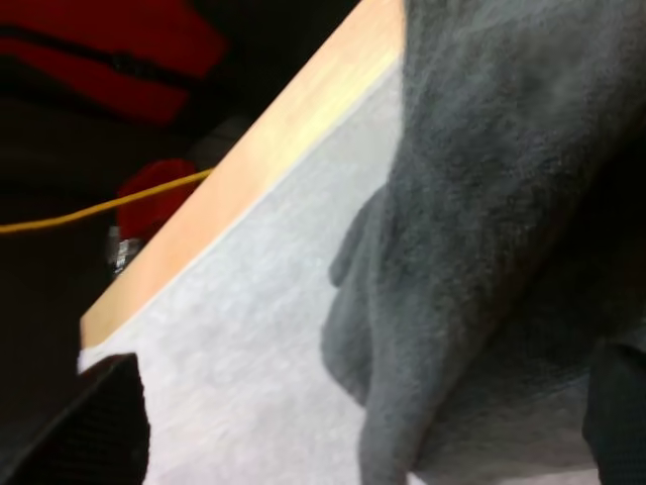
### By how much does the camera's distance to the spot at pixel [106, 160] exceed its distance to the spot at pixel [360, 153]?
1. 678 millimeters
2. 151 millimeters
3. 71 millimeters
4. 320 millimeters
1. 678 millimeters

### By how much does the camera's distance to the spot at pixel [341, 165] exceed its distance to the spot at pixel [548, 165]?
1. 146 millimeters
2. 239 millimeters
2. 239 millimeters

